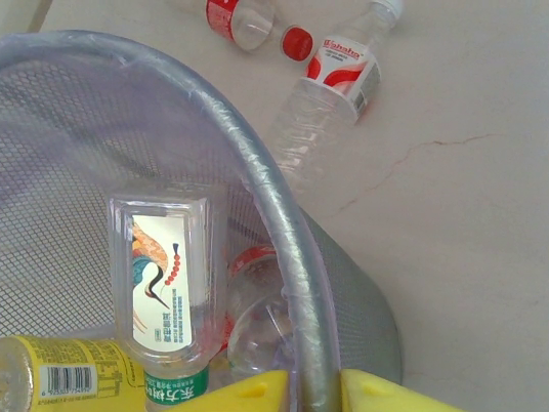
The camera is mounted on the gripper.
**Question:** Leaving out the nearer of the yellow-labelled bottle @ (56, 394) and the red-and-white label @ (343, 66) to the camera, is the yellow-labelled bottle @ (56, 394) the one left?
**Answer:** No.

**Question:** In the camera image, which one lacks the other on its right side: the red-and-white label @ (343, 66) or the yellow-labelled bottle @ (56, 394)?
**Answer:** The red-and-white label.

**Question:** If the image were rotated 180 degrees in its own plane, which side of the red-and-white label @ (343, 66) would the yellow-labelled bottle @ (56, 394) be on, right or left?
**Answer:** Right.

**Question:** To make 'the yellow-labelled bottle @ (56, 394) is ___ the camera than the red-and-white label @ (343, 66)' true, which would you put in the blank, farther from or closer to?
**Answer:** Closer to.

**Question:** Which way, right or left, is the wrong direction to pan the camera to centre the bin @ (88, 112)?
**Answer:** Right.

